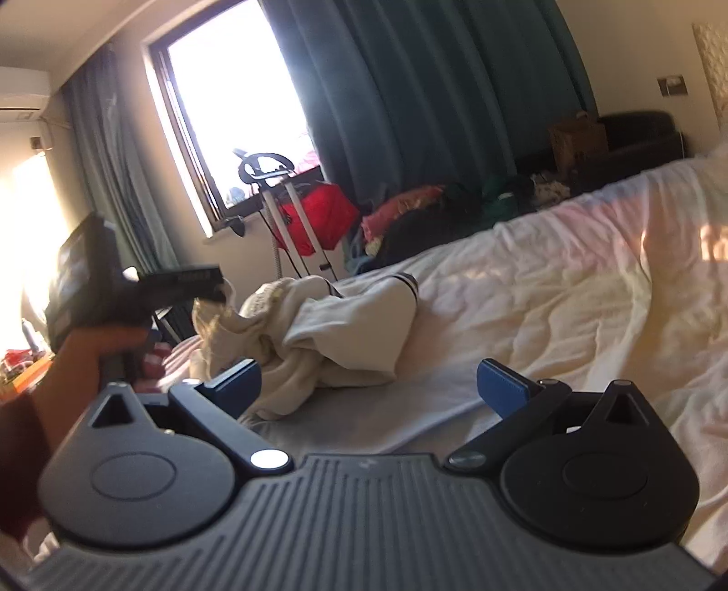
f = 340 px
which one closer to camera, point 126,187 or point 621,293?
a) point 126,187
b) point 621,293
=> b
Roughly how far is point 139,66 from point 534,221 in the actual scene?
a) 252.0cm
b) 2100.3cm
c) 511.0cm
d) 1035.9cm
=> a
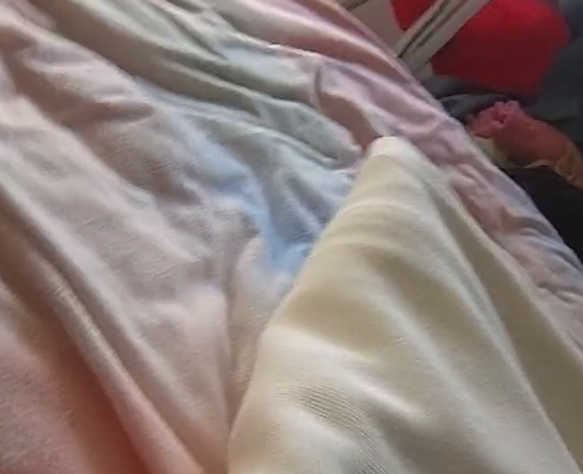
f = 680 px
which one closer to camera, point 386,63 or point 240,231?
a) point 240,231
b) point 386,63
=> a
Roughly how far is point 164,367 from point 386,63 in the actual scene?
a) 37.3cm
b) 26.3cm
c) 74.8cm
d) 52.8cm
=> d
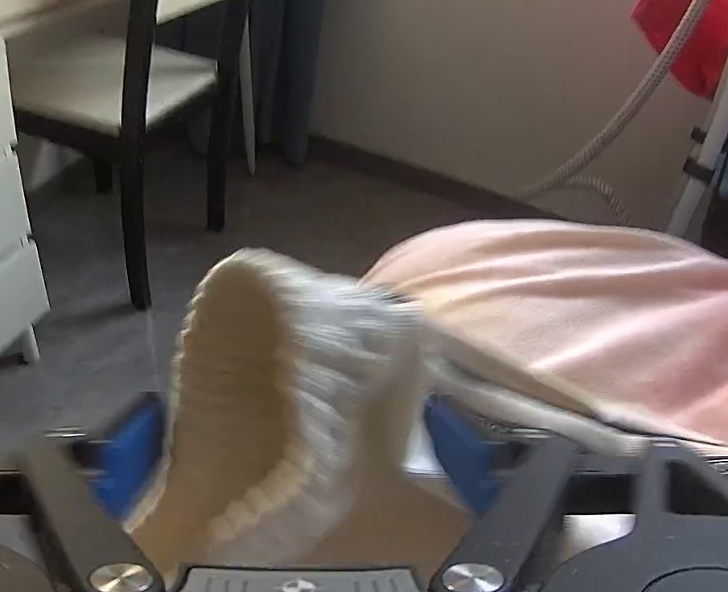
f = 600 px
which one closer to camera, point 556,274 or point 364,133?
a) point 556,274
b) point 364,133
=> a
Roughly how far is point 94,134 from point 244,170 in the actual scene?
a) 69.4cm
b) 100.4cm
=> a
